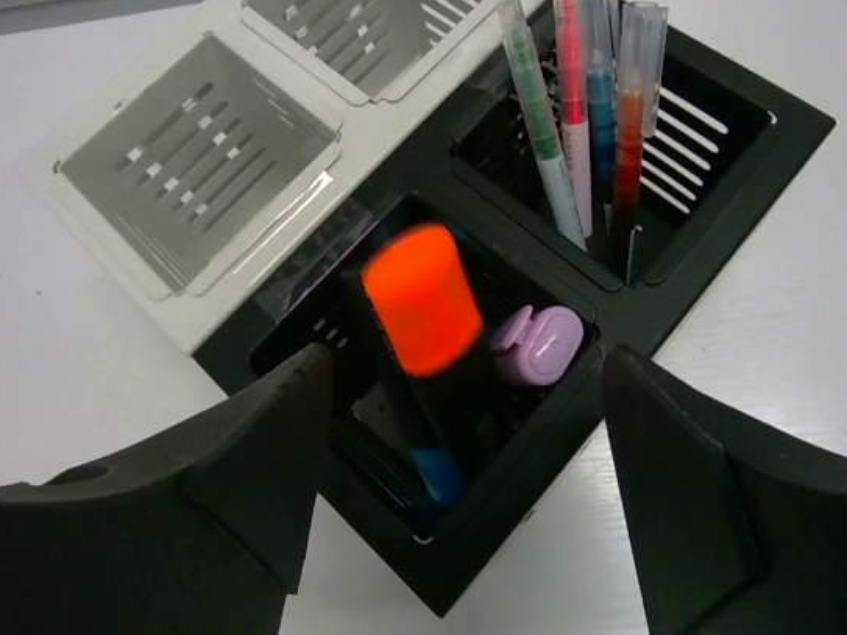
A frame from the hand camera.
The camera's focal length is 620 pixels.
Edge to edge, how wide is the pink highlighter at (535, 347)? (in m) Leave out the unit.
0.019

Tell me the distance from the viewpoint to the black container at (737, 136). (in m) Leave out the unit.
0.213

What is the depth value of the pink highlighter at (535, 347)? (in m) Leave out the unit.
0.168

